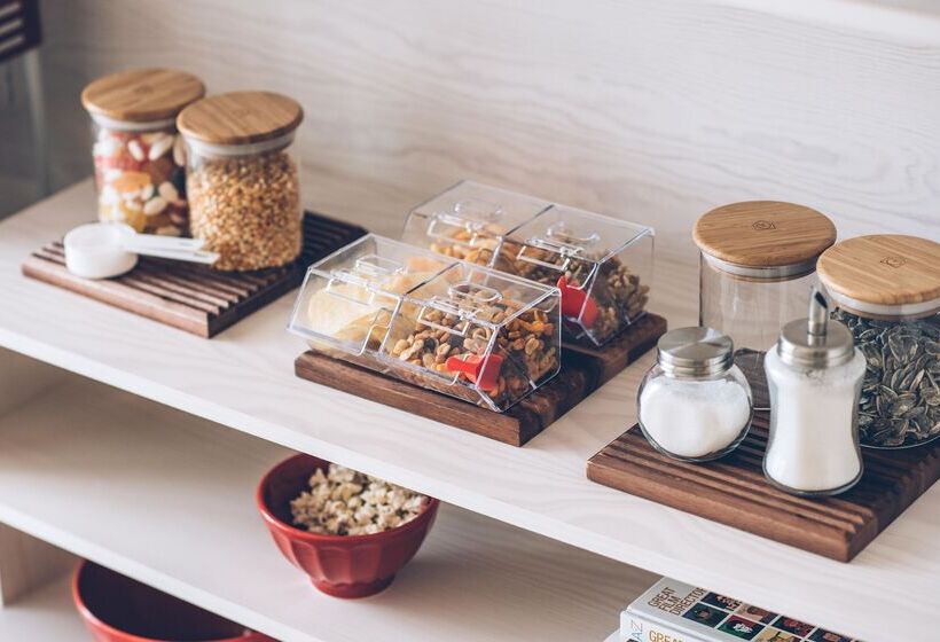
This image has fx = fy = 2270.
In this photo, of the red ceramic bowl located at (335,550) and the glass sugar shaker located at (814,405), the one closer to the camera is the glass sugar shaker.
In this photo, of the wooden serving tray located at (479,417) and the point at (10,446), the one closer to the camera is the wooden serving tray located at (479,417).
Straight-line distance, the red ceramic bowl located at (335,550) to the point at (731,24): 0.5 m.
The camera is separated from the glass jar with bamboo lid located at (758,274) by 1.6 m.
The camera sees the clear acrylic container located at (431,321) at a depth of 1.7 m.
